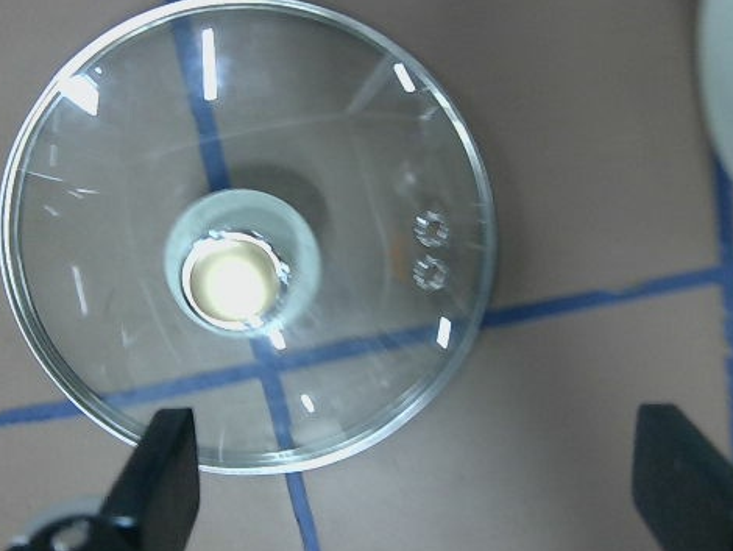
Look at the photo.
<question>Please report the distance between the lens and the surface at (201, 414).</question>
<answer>38.0 cm</answer>
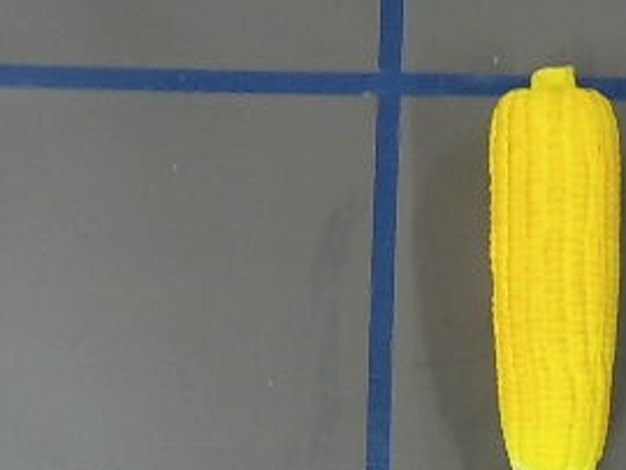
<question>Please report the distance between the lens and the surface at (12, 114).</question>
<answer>46.2 cm</answer>
